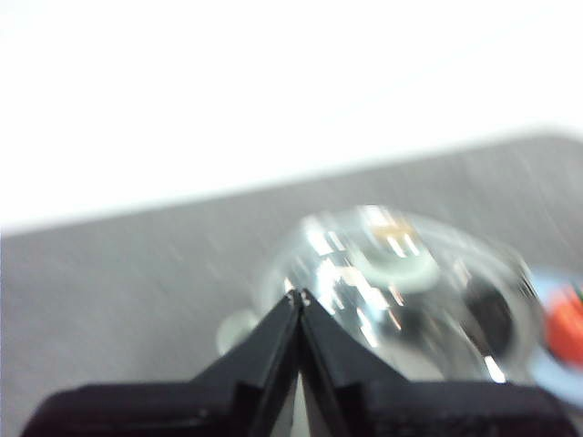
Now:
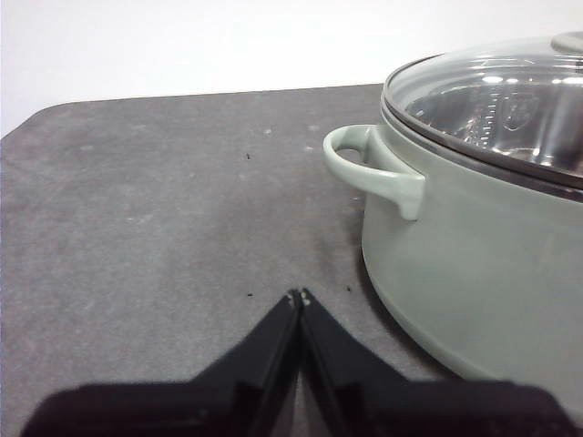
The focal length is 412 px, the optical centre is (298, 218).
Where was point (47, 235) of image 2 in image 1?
out of view
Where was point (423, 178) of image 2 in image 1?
hidden
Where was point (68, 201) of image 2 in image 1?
out of view
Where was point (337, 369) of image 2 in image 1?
on the gripper
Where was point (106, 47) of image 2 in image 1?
[5, 180]
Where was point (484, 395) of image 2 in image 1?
on the gripper
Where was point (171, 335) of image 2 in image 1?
out of view
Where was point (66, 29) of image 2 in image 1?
out of view
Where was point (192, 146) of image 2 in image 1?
[105, 275]
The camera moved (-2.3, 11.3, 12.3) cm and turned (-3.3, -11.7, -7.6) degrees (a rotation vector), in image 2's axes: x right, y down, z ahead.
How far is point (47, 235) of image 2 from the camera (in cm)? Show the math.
Same point in image 1: out of view, so can't triangulate
Depth ≈ 37.7 cm
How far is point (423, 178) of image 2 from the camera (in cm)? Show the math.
Same point in image 1: hidden, so can't triangulate
Depth ≈ 19.2 cm
